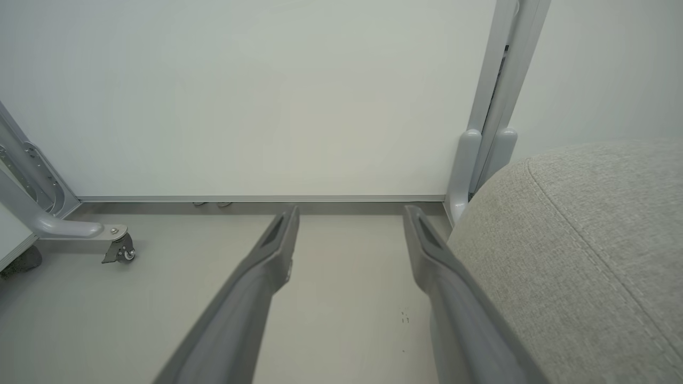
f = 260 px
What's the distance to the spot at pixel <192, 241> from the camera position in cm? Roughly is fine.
about 62 cm
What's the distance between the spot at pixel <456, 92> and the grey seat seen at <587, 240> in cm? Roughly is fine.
about 36 cm
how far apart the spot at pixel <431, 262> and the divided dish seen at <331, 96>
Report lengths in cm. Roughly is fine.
not in frame
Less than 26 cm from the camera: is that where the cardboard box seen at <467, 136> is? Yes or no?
no cardboard box in this image
